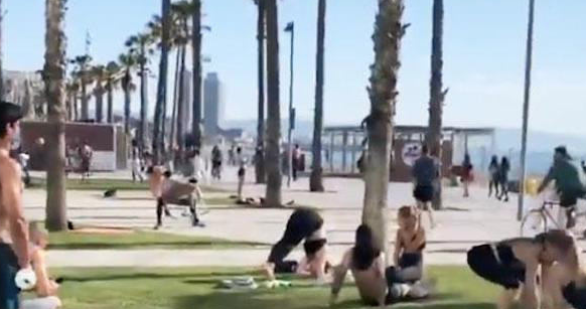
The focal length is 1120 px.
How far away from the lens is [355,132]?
49642 millimetres

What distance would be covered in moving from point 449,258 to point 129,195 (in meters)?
15.8

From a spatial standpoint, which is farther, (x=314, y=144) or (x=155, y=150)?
(x=155, y=150)

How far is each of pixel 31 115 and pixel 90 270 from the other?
44.1 m

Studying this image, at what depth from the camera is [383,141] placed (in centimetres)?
1344

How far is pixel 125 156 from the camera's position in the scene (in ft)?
178

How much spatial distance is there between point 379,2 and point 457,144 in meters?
32.2

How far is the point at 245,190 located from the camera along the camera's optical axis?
36.2 meters

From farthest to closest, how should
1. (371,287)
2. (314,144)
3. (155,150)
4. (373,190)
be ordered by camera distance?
(155,150)
(314,144)
(373,190)
(371,287)

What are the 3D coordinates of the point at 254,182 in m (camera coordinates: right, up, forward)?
(-1.52, -1.10, 43.81)

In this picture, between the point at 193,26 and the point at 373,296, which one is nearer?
the point at 373,296

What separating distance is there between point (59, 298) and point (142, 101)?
223 feet

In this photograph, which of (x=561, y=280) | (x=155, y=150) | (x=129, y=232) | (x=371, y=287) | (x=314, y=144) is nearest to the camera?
(x=561, y=280)

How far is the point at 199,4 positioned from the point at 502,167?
1238 centimetres

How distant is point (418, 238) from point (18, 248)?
5.55 m

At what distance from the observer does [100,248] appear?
15.4 meters

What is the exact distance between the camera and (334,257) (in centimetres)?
1533

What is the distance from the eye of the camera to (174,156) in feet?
174

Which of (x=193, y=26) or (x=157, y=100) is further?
(x=157, y=100)

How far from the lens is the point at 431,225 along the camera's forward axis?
727 inches

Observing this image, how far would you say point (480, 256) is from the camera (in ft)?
29.6

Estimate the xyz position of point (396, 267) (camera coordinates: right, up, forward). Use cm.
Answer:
(100, -110, 1094)

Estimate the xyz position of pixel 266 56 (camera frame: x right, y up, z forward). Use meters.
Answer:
(-0.74, 2.68, 31.17)
